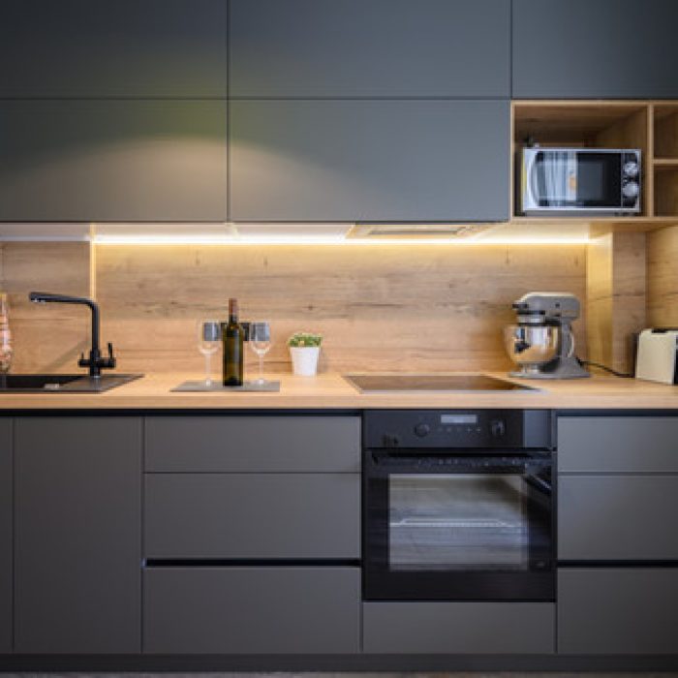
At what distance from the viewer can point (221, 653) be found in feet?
6.73

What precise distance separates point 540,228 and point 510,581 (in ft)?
4.08

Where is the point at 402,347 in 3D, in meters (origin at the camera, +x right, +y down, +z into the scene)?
(0.26, 0.03, 2.72)

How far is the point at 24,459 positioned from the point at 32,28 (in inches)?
55.6

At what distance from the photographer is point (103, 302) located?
8.81ft

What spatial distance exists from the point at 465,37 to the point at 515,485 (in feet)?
4.89

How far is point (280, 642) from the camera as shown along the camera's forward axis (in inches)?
80.5

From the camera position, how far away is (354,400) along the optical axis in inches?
79.1

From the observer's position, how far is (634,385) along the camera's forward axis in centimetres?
225

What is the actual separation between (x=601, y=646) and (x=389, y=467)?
86cm

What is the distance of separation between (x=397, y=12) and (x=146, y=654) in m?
2.23

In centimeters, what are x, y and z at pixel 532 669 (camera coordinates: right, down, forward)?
(61, 105, 211)

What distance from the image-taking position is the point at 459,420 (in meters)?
2.01

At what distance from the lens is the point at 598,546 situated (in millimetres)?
2041

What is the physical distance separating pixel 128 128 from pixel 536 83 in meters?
1.38

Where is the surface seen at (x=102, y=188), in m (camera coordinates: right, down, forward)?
(-0.79, -0.50, 2.24)

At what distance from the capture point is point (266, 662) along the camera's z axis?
2100mm

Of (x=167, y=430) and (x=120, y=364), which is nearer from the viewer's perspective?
(x=167, y=430)

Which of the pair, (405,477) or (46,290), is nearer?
(405,477)

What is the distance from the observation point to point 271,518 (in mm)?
2029

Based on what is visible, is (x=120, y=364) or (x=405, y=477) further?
(x=120, y=364)
